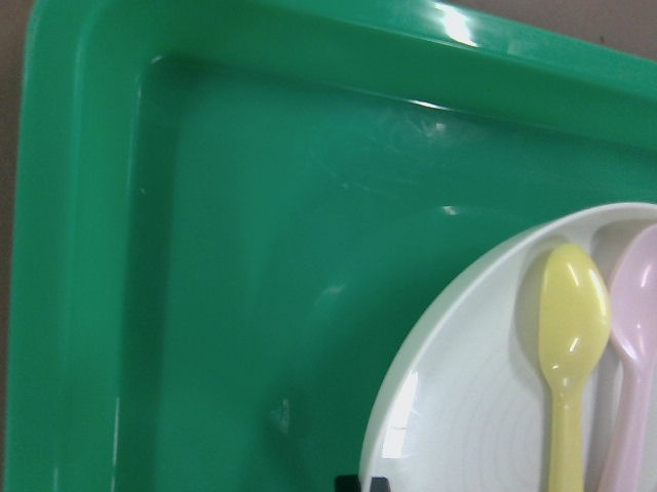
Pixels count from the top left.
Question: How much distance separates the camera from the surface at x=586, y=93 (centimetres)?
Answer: 17.5 cm

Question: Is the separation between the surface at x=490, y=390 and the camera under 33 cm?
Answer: yes

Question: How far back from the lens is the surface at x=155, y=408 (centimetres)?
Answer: 16.5 cm

